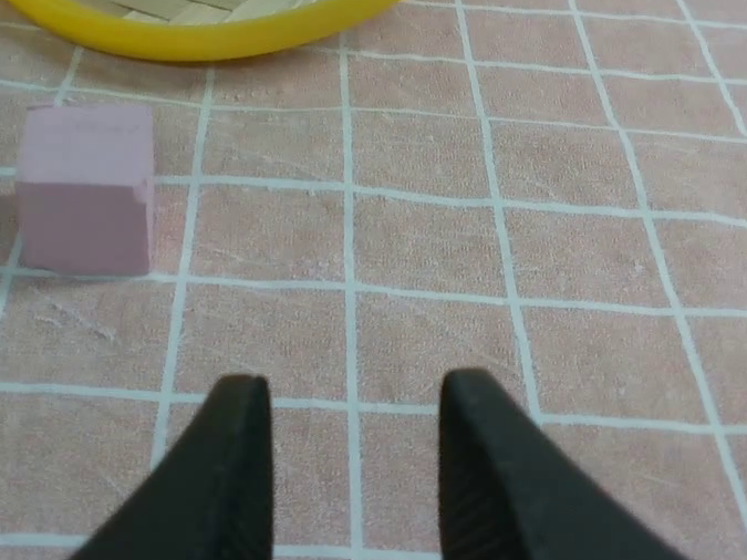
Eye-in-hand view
Is the pink cube at <87, 143> narrow enough to fit between fingers with a 8 centimetres opening? Return a boolean.
true
Would moving the pink cube at <87, 143> left or right bring it to the horizontal centre of the image?
right
